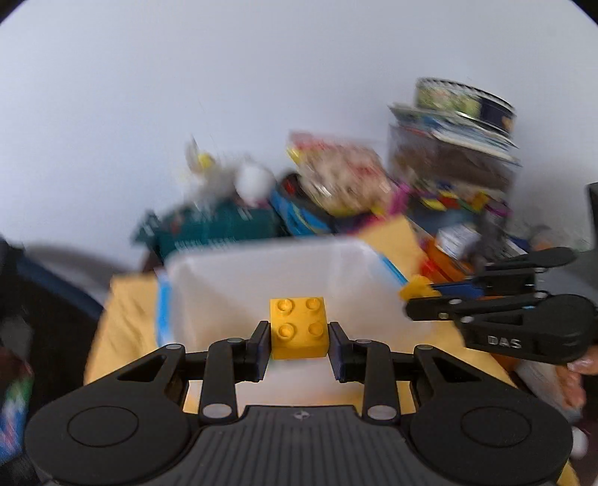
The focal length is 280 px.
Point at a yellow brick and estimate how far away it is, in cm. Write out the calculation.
Position in the image: (298, 319)
Opposite edges: (297, 297), (301, 358)
Apparent size = √((301 − 297)² + (358 − 297)²) = 61 px
Actual size ≈ 3.1 cm
Distance from the camera = focal length × actual size / apparent size = 280 × 3.1 / 61 = 14.2 cm
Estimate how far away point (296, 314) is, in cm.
13.9
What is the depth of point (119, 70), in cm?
40.6
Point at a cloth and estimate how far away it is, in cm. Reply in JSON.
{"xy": [125, 336], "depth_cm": 33.9}
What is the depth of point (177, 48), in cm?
41.6
